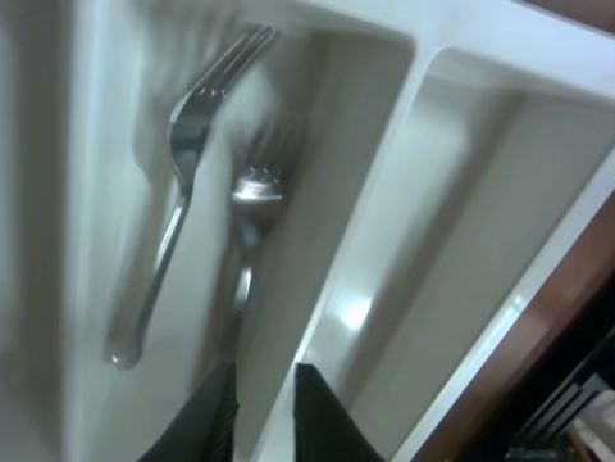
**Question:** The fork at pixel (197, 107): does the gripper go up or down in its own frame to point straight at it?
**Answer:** To aim directly at the fork at pixel (197, 107), the end effector must shift, in its own frame, up.

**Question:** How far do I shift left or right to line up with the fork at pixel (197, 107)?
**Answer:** Should be 2.8 centimetres to the left.

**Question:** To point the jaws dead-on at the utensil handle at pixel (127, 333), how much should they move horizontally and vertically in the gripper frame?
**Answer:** Move the gripper 7.8 centimetres to the left and 8.3 centimetres down.

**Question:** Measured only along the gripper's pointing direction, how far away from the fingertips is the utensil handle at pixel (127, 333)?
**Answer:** Approx. 12.1 centimetres.

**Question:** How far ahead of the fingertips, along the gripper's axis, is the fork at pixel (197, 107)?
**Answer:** 11.3 centimetres more.

